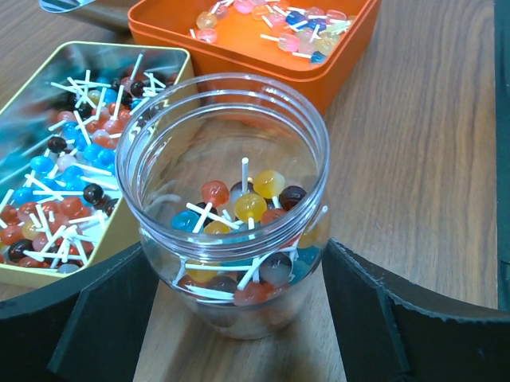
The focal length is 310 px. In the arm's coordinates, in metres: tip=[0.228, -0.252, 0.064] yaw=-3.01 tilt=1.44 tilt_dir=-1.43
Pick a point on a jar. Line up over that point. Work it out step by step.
Jar: at (243, 278)
Going straight down, the gripper lands at: (243, 244)
Gap right in the picture ~ 0.004 m
Gap up in the picture ~ -0.029 m
Picture right, in the arm's axes = (cos(yaw), sin(yaw)) = (cos(-3.01), sin(-3.01)) = (-0.991, -0.131)
Picture up, in the arm's axes = (-sin(yaw), cos(yaw)) = (0.131, -0.991)
Move = gap right * picture right + gap up * picture up = 0.004 * (-0.991, -0.131) + (-0.029) * (0.131, -0.991) = (-0.008, 0.028) m
Target = tip + move = (0.228, -0.252) + (-0.008, 0.028) = (0.220, -0.224) m
Distance to move = sqrt((-0.008)**2 + 0.028**2) = 0.029 m
Lined up to begin with (within 0.02 m)? 0.029 >= 0.02, so no
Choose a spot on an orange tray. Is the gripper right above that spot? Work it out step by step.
Orange tray: at (241, 39)
Going straight down, the gripper lands at: (243, 244)
Gap right in the picture ~ -0.014 m
Gap up in the picture ~ 0.263 m
Picture right, in the arm's axes = (cos(yaw), sin(yaw)) = (cos(-3.01), sin(-3.01)) = (-0.991, -0.131)
Picture up, in the arm's axes = (-sin(yaw), cos(yaw)) = (0.131, -0.991)
Move = gap right * picture right + gap up * picture up = -0.014 * (-0.991, -0.131) + 0.263 * (0.131, -0.991) = (0.048, -0.259) m
Target = tip + move = (0.228, -0.252) + (0.048, -0.259) = (0.276, -0.511) m
Distance to move = sqrt(0.048**2 + (-0.259)**2) = 0.263 m
Lined up (within 0.02 m)? 0.263 >= 0.02, so no
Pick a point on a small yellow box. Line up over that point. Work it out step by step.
Small yellow box: at (27, 114)
Going straight down, the gripper lands at: (243, 244)
Gap right in the picture ~ -0.179 m
Gap up in the picture ~ 0.128 m
Picture right, in the arm's axes = (cos(yaw), sin(yaw)) = (cos(-3.01), sin(-3.01)) = (-0.991, -0.131)
Picture up, in the arm's axes = (-sin(yaw), cos(yaw)) = (0.131, -0.991)
Move = gap right * picture right + gap up * picture up = -0.179 * (-0.991, -0.131) + 0.128 * (0.131, -0.991) = (0.194, -0.103) m
Target = tip + move = (0.228, -0.252) + (0.194, -0.103) = (0.422, -0.355) m
Distance to move = sqrt(0.194**2 + (-0.103)**2) = 0.220 m
Lined up to begin with (within 0.02 m)? 0.220 >= 0.02, so no
